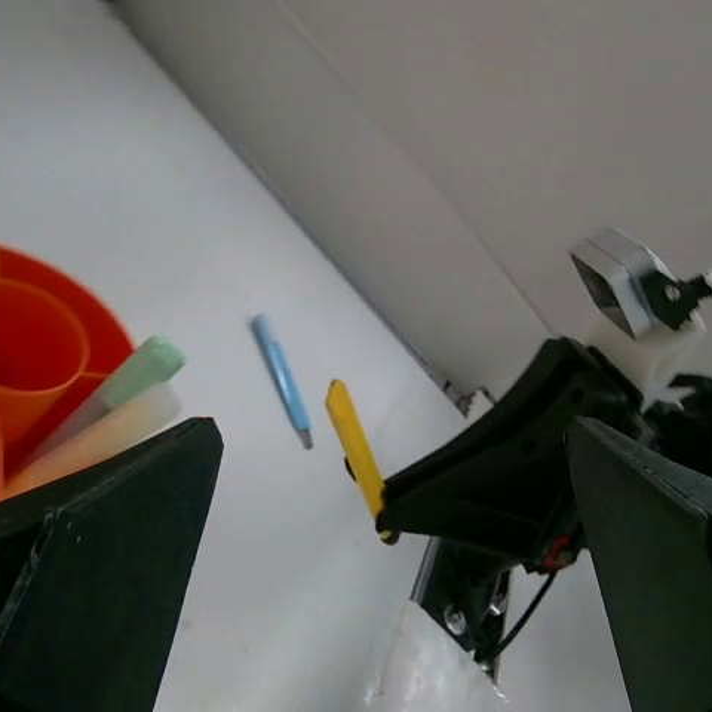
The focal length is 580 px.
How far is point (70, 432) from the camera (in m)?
0.303
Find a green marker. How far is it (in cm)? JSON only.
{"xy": [159, 359], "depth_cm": 31.0}
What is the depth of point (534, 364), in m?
0.295
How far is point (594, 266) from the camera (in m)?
0.254
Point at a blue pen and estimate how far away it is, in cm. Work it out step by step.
Location: (270, 347)
Opposite edges: (257, 317), (312, 447)
Span in pixels = √((312 − 257)² + (447 − 317)²) = 141 px
Physical span ≈ 14.0 cm
Depth = focal length × physical span ÷ span in pixels = 580 × 14.0 ÷ 141 = 57.6 cm
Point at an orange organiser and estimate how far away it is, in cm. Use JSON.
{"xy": [30, 341], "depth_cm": 29.5}
